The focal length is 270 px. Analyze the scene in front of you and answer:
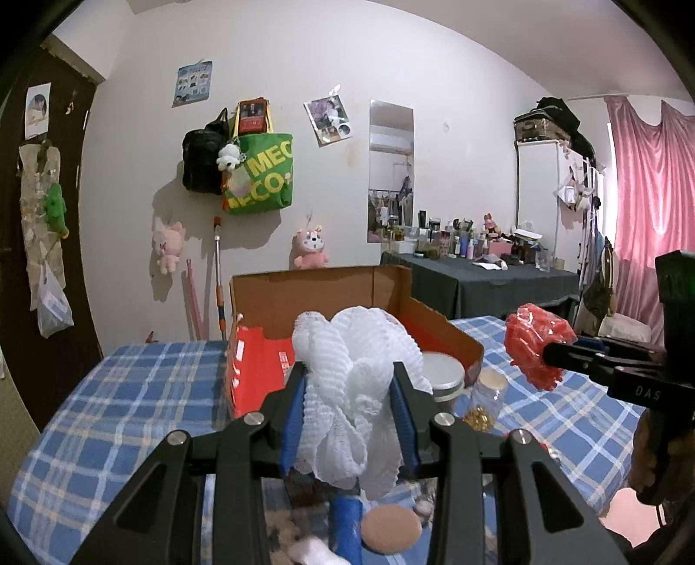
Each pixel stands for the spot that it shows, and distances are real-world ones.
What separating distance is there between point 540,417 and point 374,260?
1327 mm

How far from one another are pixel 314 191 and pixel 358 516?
1385mm

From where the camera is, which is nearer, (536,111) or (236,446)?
(236,446)

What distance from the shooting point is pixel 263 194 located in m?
1.066

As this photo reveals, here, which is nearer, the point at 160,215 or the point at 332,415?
the point at 332,415

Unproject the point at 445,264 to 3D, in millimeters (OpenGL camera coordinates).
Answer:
(470, 182, -1222)

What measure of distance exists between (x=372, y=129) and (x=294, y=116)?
1.463ft

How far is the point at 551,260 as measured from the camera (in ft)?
4.184

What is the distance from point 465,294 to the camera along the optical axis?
3.083 feet

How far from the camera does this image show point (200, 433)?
26.5 centimetres

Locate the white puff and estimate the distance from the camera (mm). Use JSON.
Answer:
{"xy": [356, 391], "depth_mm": 107}

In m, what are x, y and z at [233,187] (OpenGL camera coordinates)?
(-0.507, 0.504, -1.023)

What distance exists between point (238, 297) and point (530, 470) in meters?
0.498

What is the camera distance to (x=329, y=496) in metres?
0.196

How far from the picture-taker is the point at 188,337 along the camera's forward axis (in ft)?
4.330

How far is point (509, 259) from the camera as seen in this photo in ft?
4.598

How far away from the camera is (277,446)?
67 mm

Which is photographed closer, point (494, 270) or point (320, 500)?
point (320, 500)
